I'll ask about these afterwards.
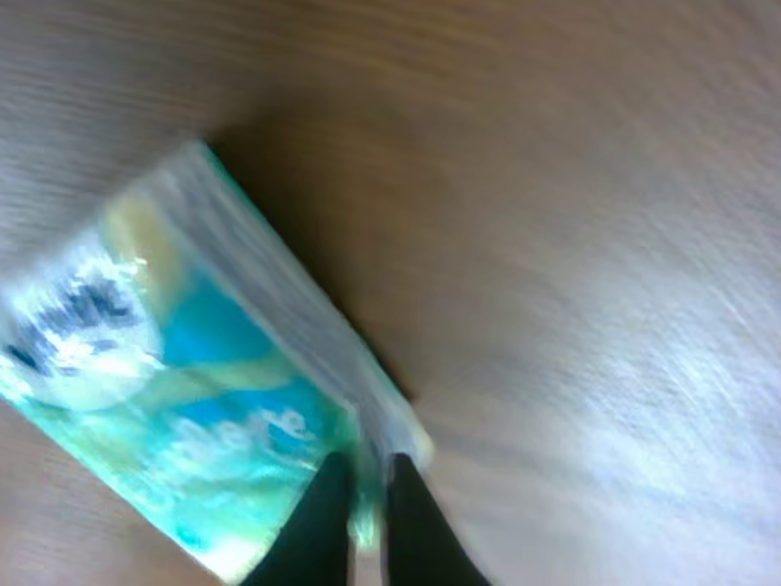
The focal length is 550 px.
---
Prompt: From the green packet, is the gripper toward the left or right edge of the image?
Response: Right.

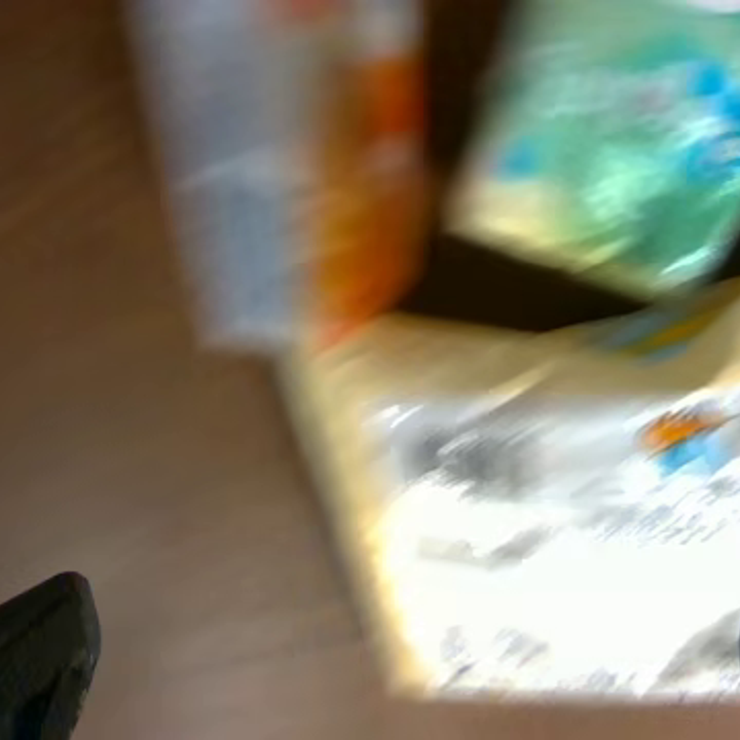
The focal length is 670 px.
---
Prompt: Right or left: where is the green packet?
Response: Right.

